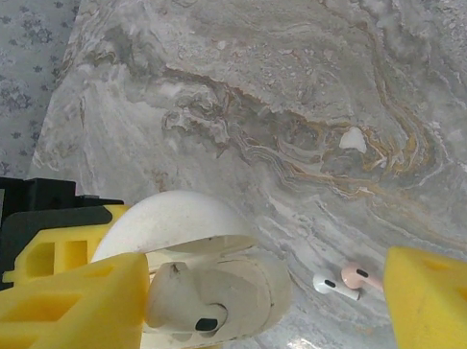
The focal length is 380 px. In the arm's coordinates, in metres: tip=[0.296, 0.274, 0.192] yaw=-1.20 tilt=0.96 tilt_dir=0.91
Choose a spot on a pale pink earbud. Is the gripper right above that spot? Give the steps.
Pale pink earbud: at (354, 274)
Going straight down, the gripper lands at: (272, 267)
Gap right in the picture: about -0.052 m (as if seen from straight overhead; perspective puts the point's pixel right of the landing spot)
Gap up in the picture: about -0.010 m
Picture right, in the arm's axes = (cos(yaw), sin(yaw)) = (cos(-1.20), sin(-1.20)) = (0.362, -0.932)
Picture up, in the arm's axes = (-sin(yaw), cos(yaw)) = (0.932, 0.362)
Move = gap right * picture right + gap up * picture up = -0.052 * (0.362, -0.932) + (-0.010) * (0.932, 0.362) = (-0.028, 0.045) m
Goal = tip + move = (0.296, 0.274) + (-0.028, 0.045) = (0.268, 0.319) m
Distance to move = sqrt((-0.028)^2 + 0.045^2) = 0.053 m
Lined up (within 0.02 m)? 0.053 >= 0.02, so no
